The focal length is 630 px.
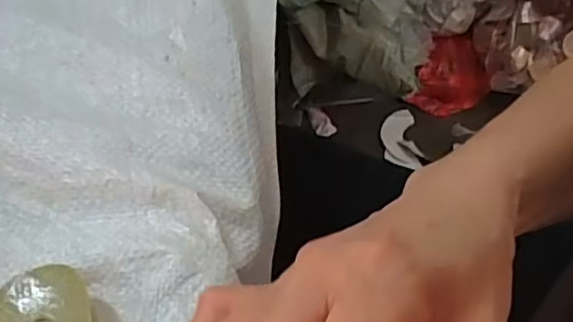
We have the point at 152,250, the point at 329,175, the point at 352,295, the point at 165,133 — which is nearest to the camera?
the point at 352,295

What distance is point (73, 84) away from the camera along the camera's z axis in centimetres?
32.2

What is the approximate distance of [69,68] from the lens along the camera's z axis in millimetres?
328

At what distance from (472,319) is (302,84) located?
0.86 metres

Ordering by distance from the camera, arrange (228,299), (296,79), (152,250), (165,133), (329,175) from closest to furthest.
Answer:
(228,299) → (152,250) → (165,133) → (329,175) → (296,79)

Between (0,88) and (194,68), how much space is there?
9.5 centimetres

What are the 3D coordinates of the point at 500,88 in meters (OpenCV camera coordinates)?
(0.382, -0.129, 1.119)

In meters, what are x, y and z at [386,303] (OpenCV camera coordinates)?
(0.026, 0.038, 0.163)

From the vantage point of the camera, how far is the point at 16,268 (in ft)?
0.91

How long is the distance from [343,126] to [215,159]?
867mm

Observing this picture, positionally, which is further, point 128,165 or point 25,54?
point 25,54

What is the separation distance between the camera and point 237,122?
1.075ft

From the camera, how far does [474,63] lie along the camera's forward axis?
116.6 centimetres

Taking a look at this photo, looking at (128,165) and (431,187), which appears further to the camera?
(128,165)

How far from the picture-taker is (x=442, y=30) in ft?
3.66

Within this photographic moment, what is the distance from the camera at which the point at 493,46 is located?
109.8 cm

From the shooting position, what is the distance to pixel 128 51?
0.34 meters

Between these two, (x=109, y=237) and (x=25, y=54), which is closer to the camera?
(x=109, y=237)

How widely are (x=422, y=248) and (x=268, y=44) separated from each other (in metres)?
0.23

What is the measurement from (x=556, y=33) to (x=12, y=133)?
97.0cm

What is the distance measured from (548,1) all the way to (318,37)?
0.42 meters

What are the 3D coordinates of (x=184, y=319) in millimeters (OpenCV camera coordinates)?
(-42, 66, 258)

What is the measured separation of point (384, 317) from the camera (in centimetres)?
16.0
